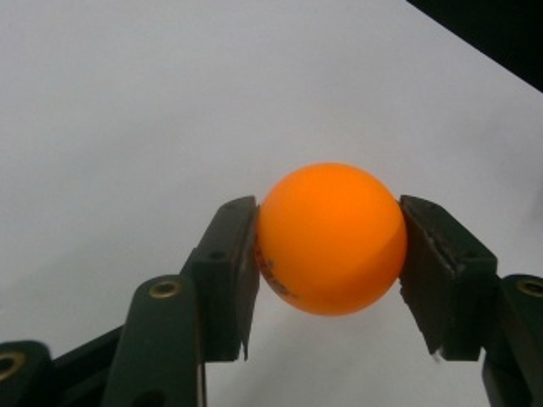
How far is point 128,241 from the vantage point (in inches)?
7.49

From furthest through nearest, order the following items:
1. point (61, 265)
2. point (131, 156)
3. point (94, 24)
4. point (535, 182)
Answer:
point (535, 182)
point (94, 24)
point (131, 156)
point (61, 265)

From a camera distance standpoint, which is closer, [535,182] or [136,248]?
[136,248]

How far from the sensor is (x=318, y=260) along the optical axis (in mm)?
72

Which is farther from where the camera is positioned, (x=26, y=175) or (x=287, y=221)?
(x=26, y=175)

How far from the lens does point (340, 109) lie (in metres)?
0.29

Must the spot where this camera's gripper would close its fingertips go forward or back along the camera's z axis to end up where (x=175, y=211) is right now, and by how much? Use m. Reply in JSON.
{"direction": "forward", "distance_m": 0.094}

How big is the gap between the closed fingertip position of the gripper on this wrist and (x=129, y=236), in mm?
119

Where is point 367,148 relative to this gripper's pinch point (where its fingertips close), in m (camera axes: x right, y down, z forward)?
(0.057, -0.049, 0.163)

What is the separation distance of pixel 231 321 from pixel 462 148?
301 mm

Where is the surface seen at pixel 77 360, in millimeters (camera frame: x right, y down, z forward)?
(-33, 26, 63)

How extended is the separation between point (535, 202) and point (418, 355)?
18.9cm

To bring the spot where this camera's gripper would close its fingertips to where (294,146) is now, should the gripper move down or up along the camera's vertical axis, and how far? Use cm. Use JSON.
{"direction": "up", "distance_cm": 4.7}

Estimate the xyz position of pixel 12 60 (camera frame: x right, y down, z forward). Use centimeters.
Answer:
(-16.3, -9.1, 24.0)

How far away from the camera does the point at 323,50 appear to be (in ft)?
1.11

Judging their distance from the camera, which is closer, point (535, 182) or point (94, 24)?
point (94, 24)

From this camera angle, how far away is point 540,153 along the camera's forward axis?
1.092 ft

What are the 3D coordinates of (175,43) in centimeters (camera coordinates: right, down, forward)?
(-7.4, -12.5, 29.1)

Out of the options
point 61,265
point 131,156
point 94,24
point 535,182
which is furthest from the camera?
point 535,182

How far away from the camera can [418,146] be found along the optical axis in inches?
11.52

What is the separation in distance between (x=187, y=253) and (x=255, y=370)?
0.220 feet

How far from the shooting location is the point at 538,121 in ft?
1.20

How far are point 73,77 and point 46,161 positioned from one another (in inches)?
2.82

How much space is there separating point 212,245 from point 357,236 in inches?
1.12

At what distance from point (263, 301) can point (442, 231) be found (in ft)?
0.43

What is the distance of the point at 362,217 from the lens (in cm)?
7.3

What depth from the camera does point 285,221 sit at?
76 millimetres
